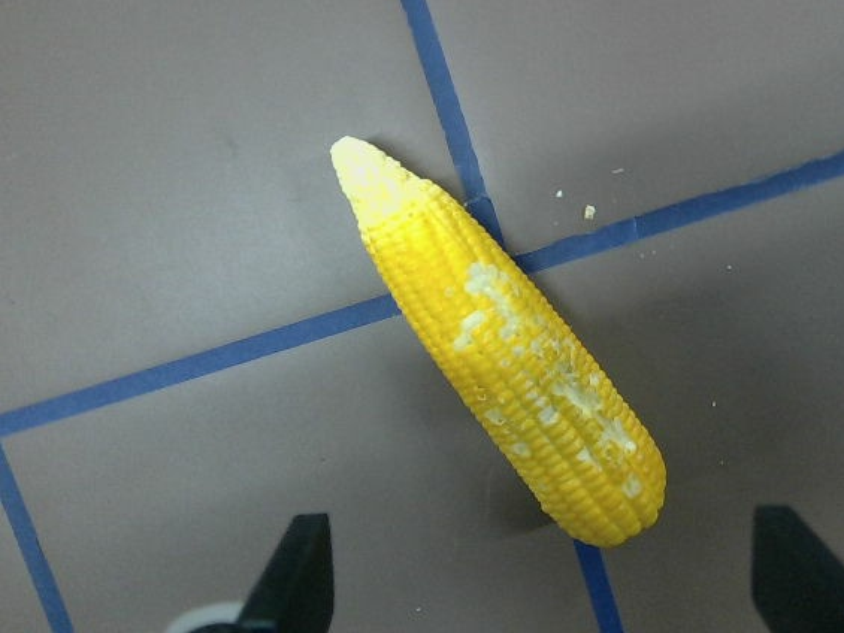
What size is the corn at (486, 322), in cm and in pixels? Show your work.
Physical span ≈ 18.3 cm
Edge pixels: (349, 138), (640, 530)
Span in the image = √((640 - 349)² + (530 - 138)²) = 488 px
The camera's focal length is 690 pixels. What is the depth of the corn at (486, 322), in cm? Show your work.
Distance from the camera = focal length × physical span / span in the image = 690 × 18.3 / 488 = 25.9 cm
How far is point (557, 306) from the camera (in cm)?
29.4
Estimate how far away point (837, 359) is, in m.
0.294
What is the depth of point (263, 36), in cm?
28.3
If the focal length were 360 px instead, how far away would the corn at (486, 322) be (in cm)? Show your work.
Distance from the camera = focal length × physical span / span in the image = 360 × 18.3 / 488 = 13.5 cm
